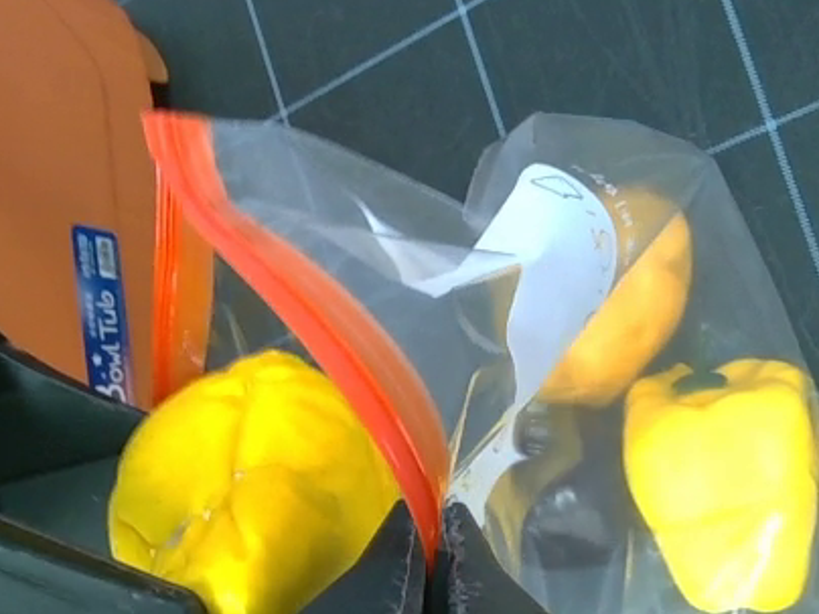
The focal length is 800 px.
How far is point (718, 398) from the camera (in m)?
0.302
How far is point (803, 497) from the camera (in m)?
0.285
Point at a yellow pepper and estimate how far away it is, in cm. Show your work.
Location: (726, 479)
Opposite edges: (720, 386), (727, 613)
Span in pixels = sqrt((727 - 720)^2 + (613 - 386)^2) = 227 px
Actual span ≈ 8.8 cm
Distance from the camera = focal length * actual span / span in pixels = 800 * 8.8 / 227 = 31.0 cm
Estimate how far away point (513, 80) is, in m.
0.356
